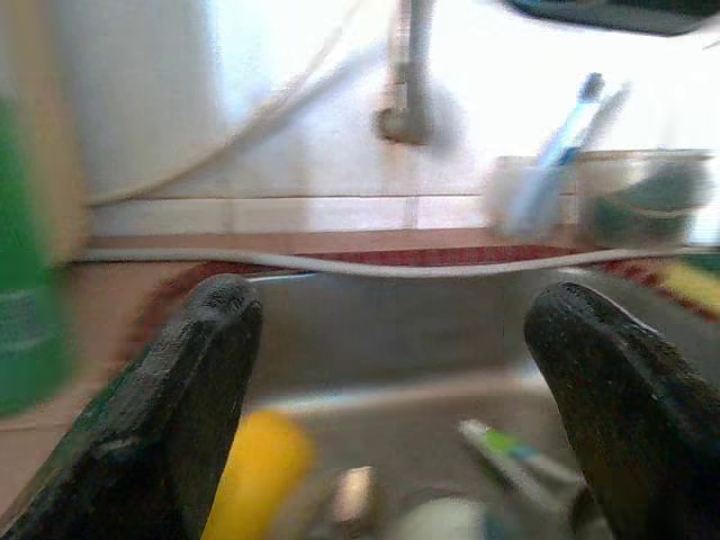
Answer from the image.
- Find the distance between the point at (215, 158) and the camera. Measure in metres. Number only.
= 0.410
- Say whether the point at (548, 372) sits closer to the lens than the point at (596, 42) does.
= Yep.
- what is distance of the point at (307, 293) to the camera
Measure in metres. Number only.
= 0.383
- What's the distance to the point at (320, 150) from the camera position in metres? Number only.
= 0.429
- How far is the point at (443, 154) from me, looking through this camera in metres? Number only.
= 0.459
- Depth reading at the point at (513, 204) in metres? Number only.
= 0.439
